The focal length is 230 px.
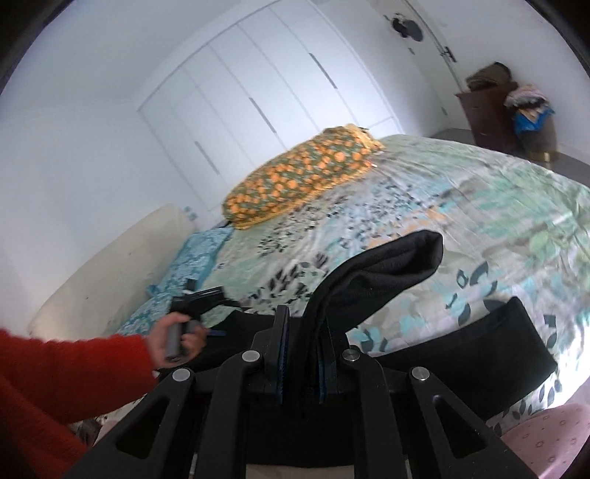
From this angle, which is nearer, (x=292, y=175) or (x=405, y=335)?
(x=405, y=335)

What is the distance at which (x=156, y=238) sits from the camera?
1.40m

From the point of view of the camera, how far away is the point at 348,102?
1.86 m

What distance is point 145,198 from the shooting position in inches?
64.89

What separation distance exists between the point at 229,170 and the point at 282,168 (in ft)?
4.66

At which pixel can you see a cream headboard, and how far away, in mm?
[110, 258], 1010 mm

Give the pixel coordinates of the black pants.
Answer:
(380, 272)

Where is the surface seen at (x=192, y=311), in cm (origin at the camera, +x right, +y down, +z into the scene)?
(-21.3, 11.8, 41.4)

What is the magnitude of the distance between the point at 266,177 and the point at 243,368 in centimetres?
121.1

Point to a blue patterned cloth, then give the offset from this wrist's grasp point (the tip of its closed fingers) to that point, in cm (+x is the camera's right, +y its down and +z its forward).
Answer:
[188,265], offset (-65.3, 3.5, 110.8)

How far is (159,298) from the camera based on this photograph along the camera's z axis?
1.00 meters

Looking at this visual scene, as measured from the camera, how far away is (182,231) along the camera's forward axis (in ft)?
5.55

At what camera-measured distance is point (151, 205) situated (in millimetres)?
1694

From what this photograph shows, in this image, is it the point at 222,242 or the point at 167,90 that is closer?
the point at 222,242

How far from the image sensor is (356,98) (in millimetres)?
1828

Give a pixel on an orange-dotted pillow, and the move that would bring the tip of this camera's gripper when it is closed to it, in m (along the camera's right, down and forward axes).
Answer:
(295, 177), offset (-0.016, -0.429, 0.992)

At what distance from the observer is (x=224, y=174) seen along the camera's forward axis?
232.8cm

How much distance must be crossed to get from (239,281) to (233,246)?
1.751ft

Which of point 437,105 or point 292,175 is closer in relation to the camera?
point 292,175

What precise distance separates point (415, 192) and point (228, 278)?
79.4cm

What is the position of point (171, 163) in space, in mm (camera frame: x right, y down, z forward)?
(-1466, -1040, 2191)
